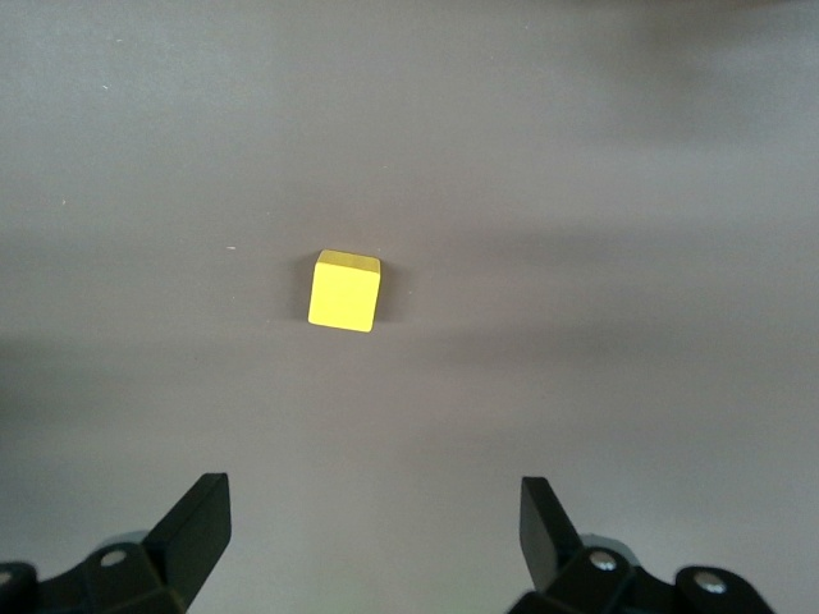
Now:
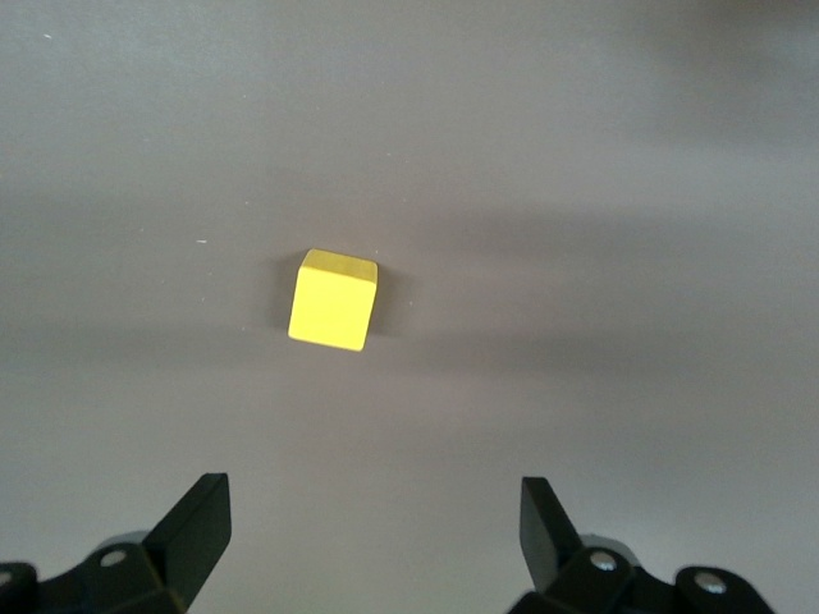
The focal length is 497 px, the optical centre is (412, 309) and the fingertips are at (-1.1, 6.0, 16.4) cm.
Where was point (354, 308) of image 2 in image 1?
[362, 296]
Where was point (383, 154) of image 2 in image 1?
[381, 167]
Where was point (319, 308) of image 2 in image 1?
[332, 297]
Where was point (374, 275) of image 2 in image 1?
[378, 268]
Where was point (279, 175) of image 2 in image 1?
[295, 189]
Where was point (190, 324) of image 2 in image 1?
[222, 319]
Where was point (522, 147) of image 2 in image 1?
[499, 156]
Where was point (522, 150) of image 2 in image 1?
[499, 158]
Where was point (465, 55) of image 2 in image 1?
[444, 82]
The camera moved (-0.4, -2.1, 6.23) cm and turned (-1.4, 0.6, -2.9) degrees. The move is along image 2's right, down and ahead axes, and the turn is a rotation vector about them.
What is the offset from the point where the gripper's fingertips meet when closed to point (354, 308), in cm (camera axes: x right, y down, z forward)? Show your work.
In image 1: (362, 296)
Lens distortion: small
Corrected for the turn = (362, 296) rotated by (1.4, -0.6, 2.9) degrees = (358, 281)
Parallax in y = 281 − 308 = -27 px
Pixels from centre = 281 − 309 = -28 px
Depth = (focal length × move down − pixels from centre × move ahead) ÷ parallax = (497 × (-2.1) − (-28) × 6.23) ÷ (-27) = (-1043.7 − (-174.44)) ÷ (-27) = -869.26 ÷ (-27) = 32.2 cm
Right of the camera = (x − centre x) × depth ÷ focal length = (354 − 412) × 32.2 ÷ 497 = -3.8 cm
Down from the camera = (y − centre y) × depth ÷ focal length = (308 − 309) × 32.2 ÷ 497 = -0.1 cm
From the fingertips = (right, down, depth) − fingertips = (-3.8, -0.1, 32.2) − (-1.1, 6.0, 16.4) = (-2.7, -6.1, 15.8) cm
If I closed now, would that point be between the fingertips? no
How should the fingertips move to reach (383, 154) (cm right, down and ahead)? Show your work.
In image 1: (381, 167)
Lens distortion: small
Corrected for the turn = (381, 167) rotated by (1.4, -0.6, 2.9) degrees = (383, 152)
Parallax in y = 152 − 154 = -2 px, too small to triangulate
Depth by eye ≈ 32.8 cm
Right of the camera = (x − centre x) × depth ÷ focal length = (383 − 412) × 32.8 ÷ 497 = -1.9 cm
Down from the camera = (y − centre y) × depth ÷ focal length = (154 − 309) × 32.8 ÷ 497 = -10.2 cm
From the fingertips = (right, down, depth) − fingertips = (-1.9, -10.2, 32.8) − (-1.1, 6.0, 16.4) = (-0.8, -16.2, 16.4) cm
If I closed now, would that point be between the fingertips? no
